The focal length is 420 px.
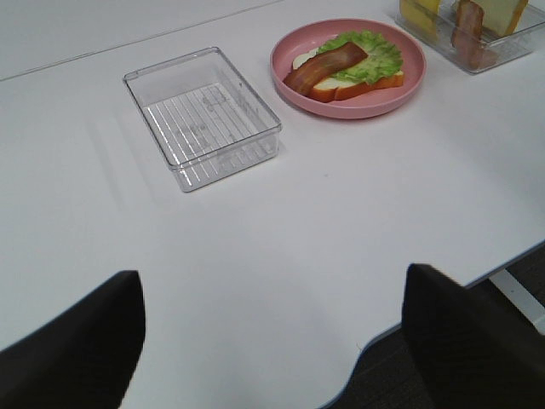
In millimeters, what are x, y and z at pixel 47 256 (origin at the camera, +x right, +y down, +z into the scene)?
(-222, 71, 422)

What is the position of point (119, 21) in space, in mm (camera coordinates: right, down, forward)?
(-259, -281, 727)

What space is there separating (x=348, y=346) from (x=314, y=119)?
29.0 centimetres

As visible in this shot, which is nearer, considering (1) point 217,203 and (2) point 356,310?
(2) point 356,310

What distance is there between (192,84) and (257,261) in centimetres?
29.5

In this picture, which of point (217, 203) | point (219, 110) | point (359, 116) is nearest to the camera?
point (217, 203)

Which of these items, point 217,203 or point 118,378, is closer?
point 118,378

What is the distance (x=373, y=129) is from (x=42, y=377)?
0.496 meters

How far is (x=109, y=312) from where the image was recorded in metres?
0.097

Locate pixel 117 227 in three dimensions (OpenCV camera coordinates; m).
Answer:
(-0.160, 0.044, 0.441)

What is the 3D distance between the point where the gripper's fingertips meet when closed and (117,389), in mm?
45

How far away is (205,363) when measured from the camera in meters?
0.348

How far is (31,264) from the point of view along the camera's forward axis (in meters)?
0.416

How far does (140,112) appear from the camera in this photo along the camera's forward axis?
496mm

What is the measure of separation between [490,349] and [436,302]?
0.071 ft

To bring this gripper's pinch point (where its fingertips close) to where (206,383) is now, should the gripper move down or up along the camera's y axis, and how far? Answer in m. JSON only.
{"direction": "down", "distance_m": 0.125}

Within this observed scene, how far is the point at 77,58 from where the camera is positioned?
65.7 centimetres

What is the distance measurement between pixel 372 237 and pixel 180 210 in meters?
0.203

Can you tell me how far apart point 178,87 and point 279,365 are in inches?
15.41

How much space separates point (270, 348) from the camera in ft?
1.159

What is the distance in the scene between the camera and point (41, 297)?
0.393 meters

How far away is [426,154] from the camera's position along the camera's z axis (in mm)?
495

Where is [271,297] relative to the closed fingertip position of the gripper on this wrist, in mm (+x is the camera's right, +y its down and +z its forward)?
(0, 70, 262)

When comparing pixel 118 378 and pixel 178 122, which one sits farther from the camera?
pixel 178 122

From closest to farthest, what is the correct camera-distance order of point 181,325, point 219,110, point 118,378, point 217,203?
point 118,378, point 181,325, point 217,203, point 219,110

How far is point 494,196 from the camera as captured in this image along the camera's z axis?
451 mm

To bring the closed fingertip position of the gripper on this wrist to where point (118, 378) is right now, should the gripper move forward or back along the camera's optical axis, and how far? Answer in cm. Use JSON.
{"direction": "back", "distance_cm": 1.8}
